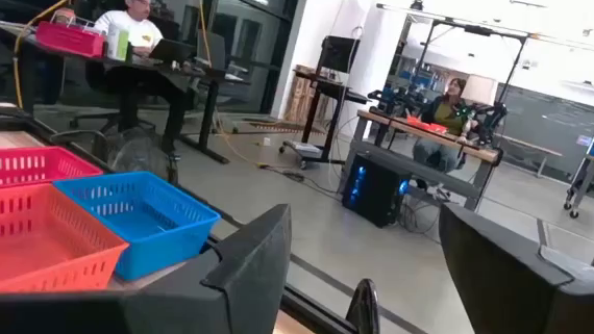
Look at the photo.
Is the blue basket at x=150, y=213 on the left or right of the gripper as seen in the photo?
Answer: left
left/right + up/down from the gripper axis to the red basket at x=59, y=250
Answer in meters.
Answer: 0.302 meters left, 0.157 meters down
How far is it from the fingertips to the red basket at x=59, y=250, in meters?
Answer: 0.394 meters
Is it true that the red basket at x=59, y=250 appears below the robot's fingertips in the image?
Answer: yes
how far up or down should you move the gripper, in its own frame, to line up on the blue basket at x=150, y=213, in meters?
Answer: 0.178 meters down
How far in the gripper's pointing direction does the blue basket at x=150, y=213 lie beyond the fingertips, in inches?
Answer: 12.2 inches
